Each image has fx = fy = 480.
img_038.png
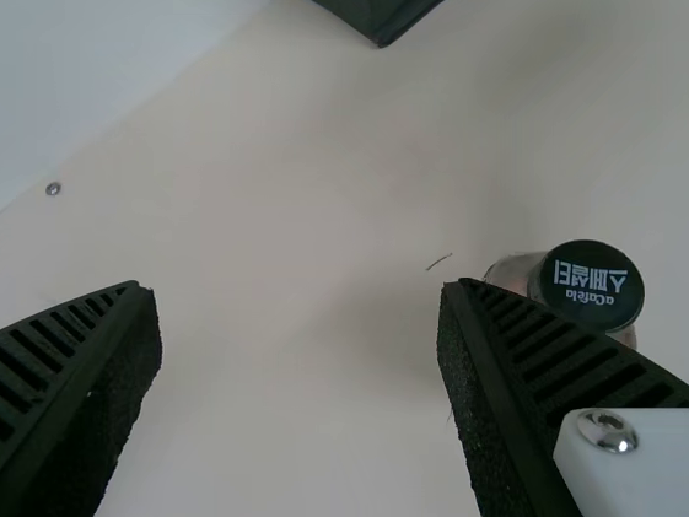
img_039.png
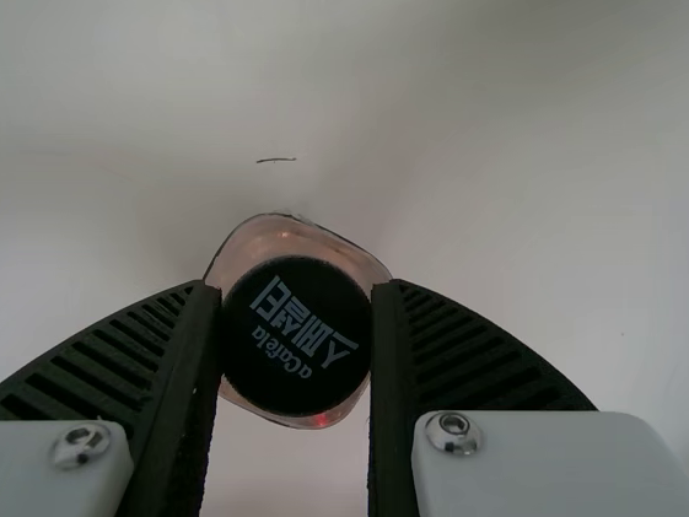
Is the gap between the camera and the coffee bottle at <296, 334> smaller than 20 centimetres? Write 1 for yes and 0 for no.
1
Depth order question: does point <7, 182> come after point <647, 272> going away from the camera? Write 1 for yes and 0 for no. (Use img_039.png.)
0
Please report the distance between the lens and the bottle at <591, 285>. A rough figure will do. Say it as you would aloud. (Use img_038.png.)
nineteen centimetres
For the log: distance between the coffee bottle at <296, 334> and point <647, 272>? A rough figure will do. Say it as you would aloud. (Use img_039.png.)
twenty-eight centimetres
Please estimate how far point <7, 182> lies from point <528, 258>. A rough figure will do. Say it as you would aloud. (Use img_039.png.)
thirty-one centimetres
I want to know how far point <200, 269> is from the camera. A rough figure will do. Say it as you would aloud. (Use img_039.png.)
twenty-seven centimetres
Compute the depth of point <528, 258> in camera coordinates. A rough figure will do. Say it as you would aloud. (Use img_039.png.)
thirty centimetres
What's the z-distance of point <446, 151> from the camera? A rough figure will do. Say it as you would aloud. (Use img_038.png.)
forty centimetres
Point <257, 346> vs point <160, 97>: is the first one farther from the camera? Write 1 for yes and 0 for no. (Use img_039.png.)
0
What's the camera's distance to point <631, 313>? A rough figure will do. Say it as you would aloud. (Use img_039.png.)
thirty centimetres
